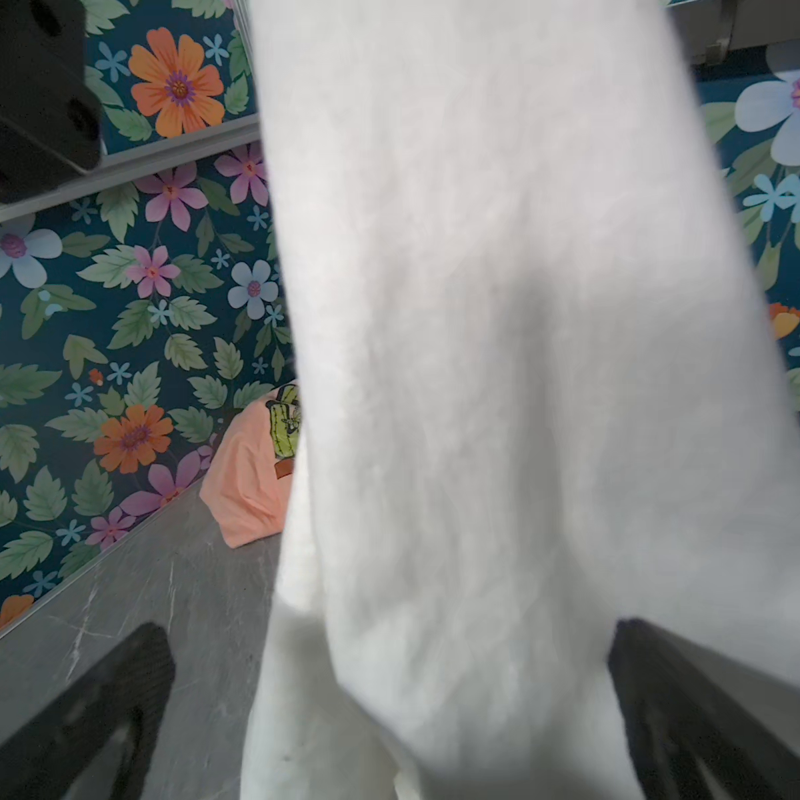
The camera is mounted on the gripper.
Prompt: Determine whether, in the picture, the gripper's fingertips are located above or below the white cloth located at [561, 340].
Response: Below

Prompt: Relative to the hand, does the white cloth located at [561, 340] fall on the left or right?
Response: Right

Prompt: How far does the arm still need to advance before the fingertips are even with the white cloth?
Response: Around 1.1 cm

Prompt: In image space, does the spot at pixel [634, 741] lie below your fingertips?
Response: Yes

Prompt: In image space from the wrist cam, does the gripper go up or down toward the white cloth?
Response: Up

